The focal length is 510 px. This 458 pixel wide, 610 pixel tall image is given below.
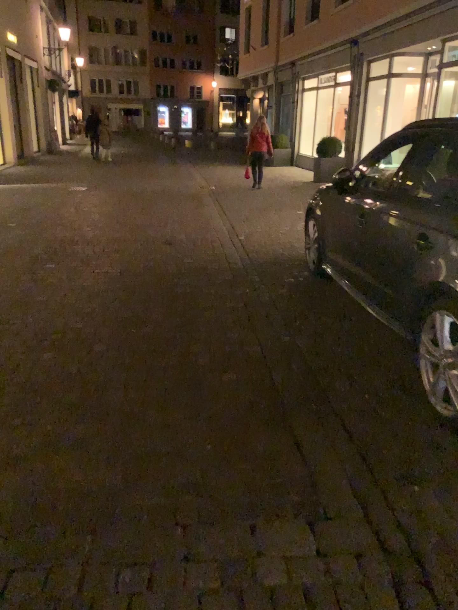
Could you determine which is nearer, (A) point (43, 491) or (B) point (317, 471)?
(A) point (43, 491)

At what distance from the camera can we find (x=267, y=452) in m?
2.23

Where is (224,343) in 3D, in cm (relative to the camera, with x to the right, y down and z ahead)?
(-3, 30, 336)

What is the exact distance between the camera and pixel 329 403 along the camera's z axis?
8.67 feet

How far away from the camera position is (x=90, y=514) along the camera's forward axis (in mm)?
1824

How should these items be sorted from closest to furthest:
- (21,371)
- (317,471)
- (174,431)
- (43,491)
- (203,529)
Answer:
(203,529) < (43,491) < (317,471) < (174,431) < (21,371)

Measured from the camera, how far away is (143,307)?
3955mm

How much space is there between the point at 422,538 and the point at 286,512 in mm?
475

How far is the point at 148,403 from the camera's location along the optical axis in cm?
260

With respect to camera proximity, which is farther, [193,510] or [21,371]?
[21,371]

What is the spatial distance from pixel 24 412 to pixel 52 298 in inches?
71.0

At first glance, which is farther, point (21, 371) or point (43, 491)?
point (21, 371)

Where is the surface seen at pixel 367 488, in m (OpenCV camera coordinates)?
(0.55, 0.75, 2.02)

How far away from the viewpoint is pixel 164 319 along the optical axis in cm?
373

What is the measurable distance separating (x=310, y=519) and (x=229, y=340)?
166 centimetres

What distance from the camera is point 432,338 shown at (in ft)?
8.39

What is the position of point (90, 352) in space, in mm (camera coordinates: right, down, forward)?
(-848, 336, 3143)

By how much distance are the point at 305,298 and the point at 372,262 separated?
1074 millimetres

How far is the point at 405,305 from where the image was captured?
277 cm

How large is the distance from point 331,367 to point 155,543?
163 centimetres

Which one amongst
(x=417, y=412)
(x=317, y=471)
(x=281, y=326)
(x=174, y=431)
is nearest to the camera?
(x=317, y=471)

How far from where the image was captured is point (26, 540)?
171 cm

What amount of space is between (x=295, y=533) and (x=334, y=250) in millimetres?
2691
